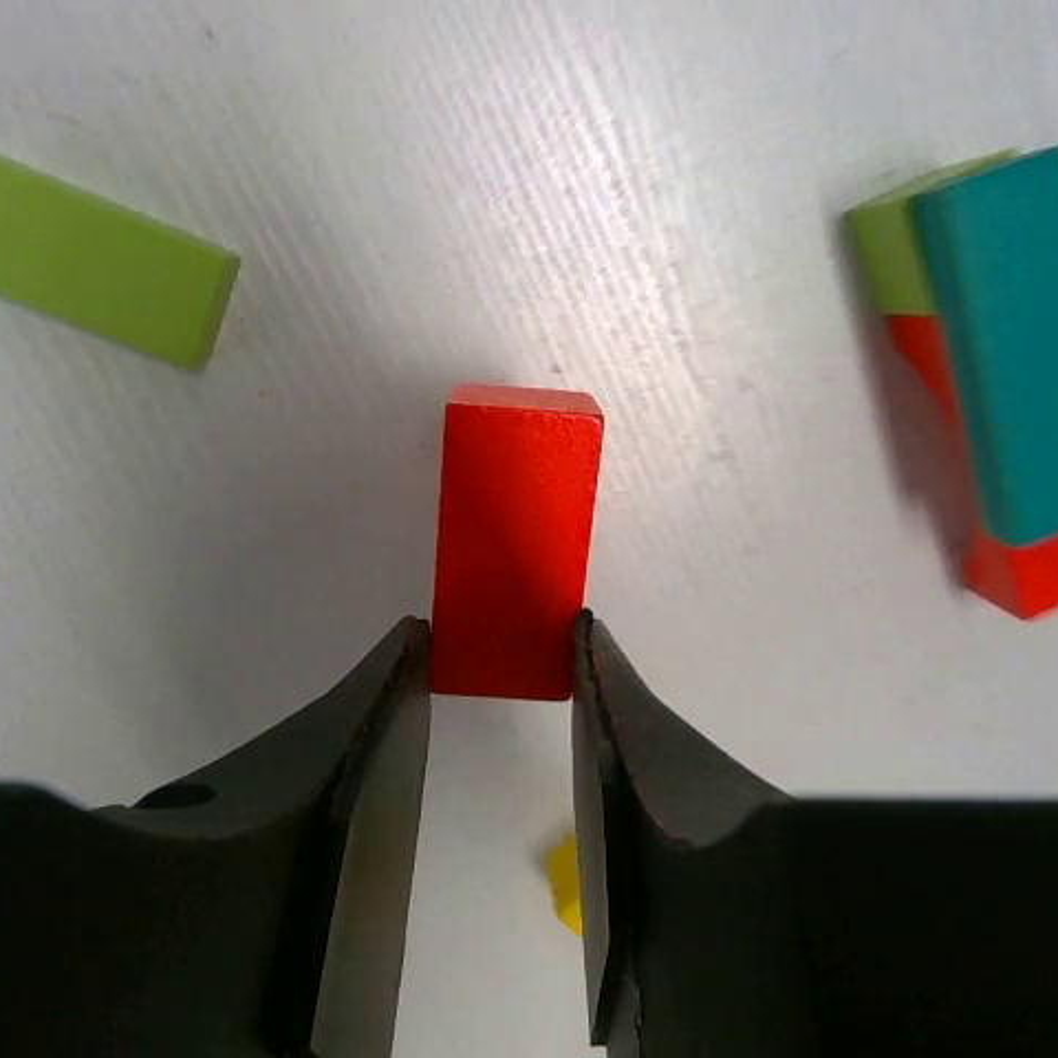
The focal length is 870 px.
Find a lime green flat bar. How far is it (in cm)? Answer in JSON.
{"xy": [93, 258], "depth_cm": 16.9}
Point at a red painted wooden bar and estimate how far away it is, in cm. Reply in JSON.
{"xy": [519, 541], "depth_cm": 14.0}
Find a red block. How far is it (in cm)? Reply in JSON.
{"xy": [1037, 569], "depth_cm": 19.1}
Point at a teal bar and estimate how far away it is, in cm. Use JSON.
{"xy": [1015, 342], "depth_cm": 16.6}
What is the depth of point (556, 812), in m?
0.22
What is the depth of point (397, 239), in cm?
18.4
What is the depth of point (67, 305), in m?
0.17
